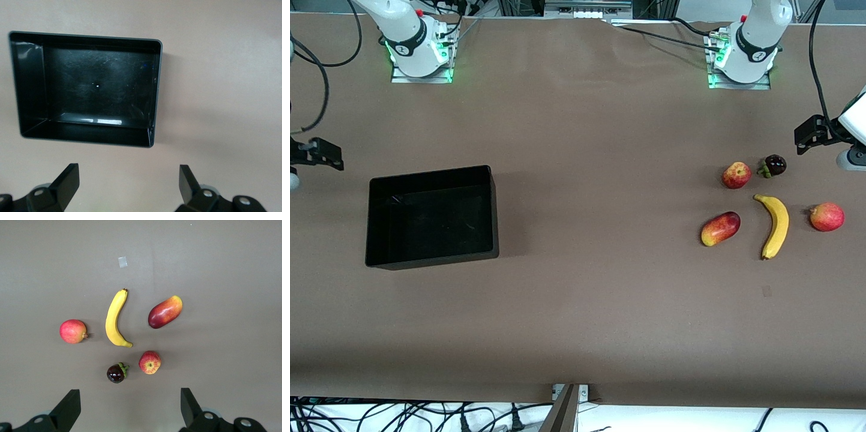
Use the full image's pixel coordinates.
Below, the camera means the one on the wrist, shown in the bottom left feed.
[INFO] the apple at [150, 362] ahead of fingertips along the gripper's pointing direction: 36.3cm
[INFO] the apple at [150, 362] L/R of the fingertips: Right
